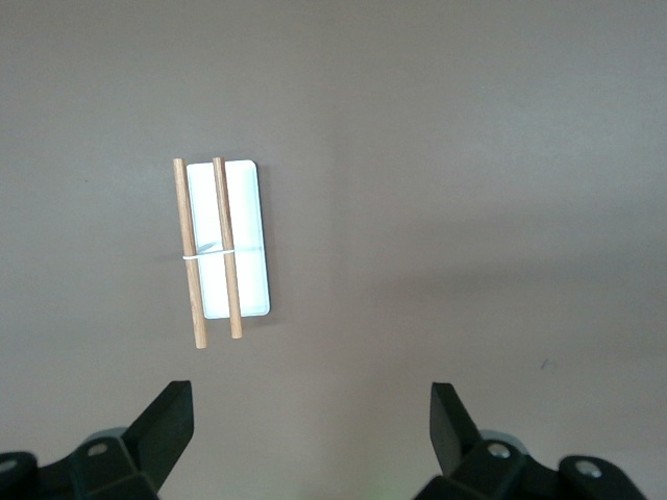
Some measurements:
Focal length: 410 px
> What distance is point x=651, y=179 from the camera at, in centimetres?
63 centimetres
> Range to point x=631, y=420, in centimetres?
69 centimetres
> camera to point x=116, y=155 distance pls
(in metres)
0.61 metres
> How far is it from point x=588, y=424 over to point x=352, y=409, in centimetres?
41 centimetres
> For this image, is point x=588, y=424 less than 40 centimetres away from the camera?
no
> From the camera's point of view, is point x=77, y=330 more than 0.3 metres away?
yes
